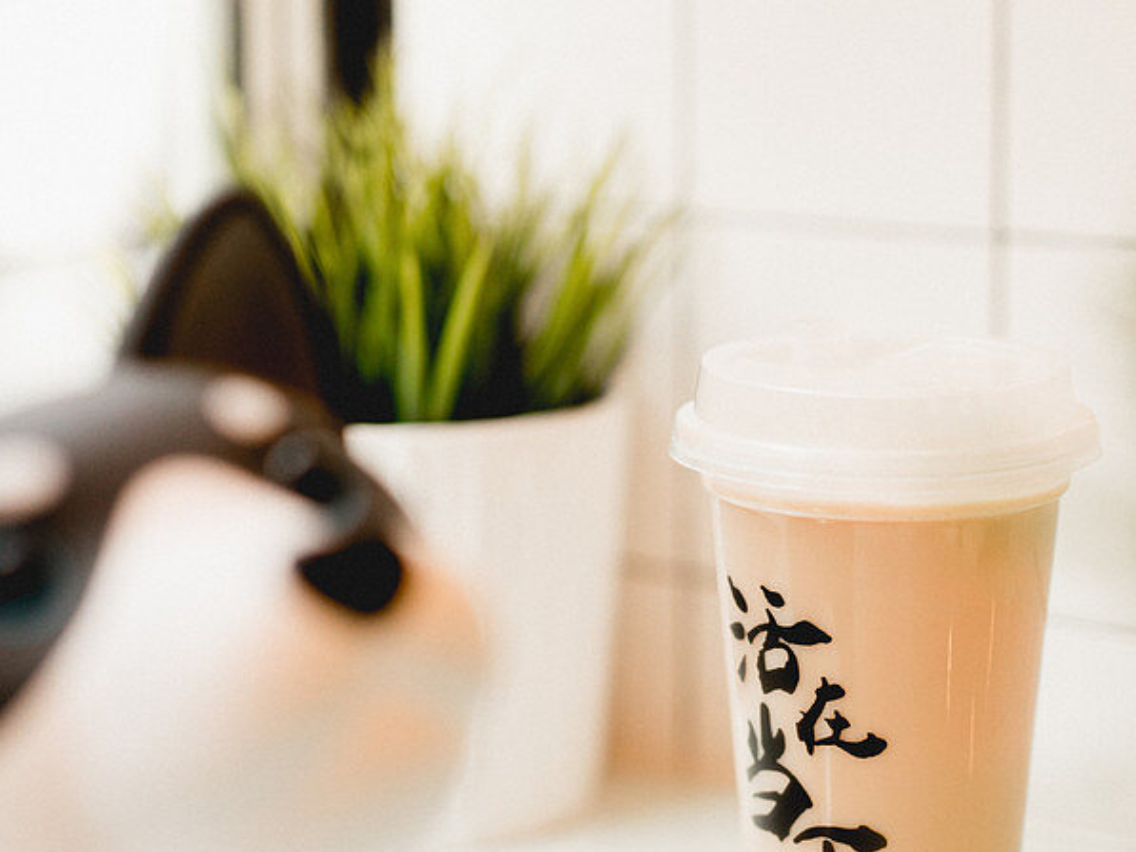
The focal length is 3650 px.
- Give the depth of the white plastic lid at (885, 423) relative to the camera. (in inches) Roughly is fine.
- I'd say 32 in.
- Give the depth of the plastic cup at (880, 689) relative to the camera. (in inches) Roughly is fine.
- I'd say 32 in.
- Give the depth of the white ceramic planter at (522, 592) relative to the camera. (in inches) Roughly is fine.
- I'd say 39 in.
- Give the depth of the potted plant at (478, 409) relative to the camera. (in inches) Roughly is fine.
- I'd say 39 in.
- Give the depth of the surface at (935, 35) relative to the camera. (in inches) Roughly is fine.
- I'd say 38 in.
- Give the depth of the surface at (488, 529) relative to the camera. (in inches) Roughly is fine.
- I'd say 39 in.
